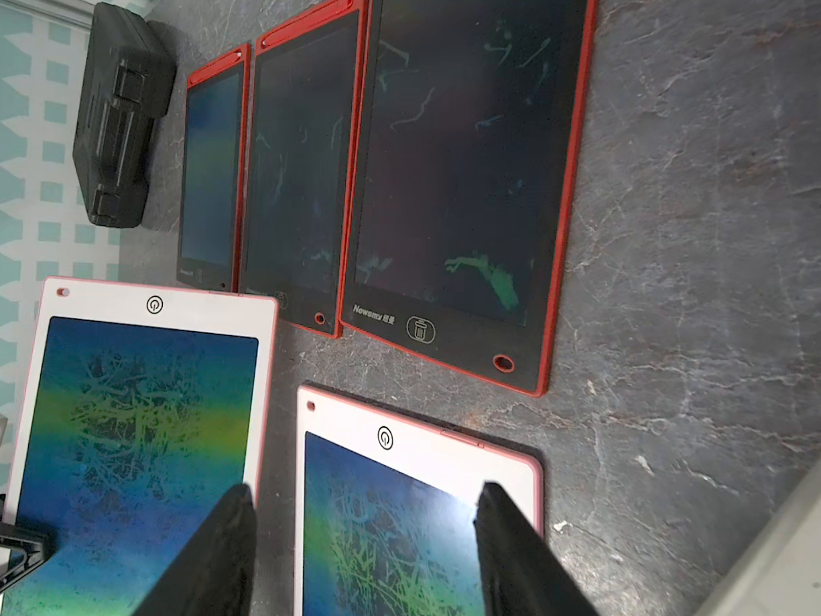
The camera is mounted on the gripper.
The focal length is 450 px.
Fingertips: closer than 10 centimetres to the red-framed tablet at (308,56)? No
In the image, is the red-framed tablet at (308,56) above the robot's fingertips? Yes
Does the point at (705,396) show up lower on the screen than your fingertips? No
